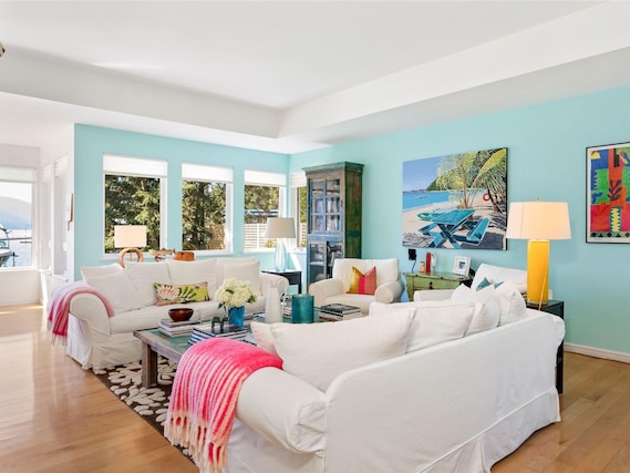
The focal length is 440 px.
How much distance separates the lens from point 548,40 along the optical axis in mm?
3478

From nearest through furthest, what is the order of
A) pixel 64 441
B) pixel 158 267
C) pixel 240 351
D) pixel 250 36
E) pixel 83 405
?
pixel 240 351, pixel 64 441, pixel 83 405, pixel 250 36, pixel 158 267

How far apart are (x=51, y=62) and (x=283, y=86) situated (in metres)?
2.35

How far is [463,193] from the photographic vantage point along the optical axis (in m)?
5.08

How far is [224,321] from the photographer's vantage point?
326 centimetres

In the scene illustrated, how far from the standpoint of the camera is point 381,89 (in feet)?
15.7

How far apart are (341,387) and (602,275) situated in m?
3.63

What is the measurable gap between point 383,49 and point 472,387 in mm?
3102

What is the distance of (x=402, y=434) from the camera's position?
68.3 inches

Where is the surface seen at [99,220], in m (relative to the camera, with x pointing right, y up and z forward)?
(-2.81, 0.20, 5.84)

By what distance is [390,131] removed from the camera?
580 centimetres

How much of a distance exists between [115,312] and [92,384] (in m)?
0.74

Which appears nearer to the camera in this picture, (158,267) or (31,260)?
(158,267)

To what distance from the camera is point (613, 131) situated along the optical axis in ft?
13.1

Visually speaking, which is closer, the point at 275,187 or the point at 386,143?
the point at 386,143

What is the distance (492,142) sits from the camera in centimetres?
487

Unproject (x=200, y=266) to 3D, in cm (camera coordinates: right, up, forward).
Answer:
(-123, -32, 481)

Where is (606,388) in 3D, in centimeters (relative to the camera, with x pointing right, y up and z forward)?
(222, -116, 331)

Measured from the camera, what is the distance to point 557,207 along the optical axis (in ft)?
10.7

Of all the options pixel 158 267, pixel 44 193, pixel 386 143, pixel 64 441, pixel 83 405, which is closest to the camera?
pixel 64 441

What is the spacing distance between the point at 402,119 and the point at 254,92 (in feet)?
5.89

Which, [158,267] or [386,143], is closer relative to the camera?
[158,267]

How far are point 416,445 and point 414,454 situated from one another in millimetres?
36
